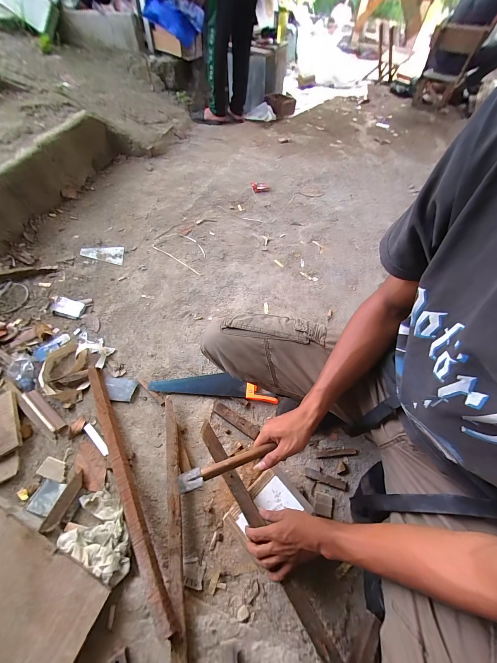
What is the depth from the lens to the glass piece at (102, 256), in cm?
109.7
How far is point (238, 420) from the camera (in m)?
0.71
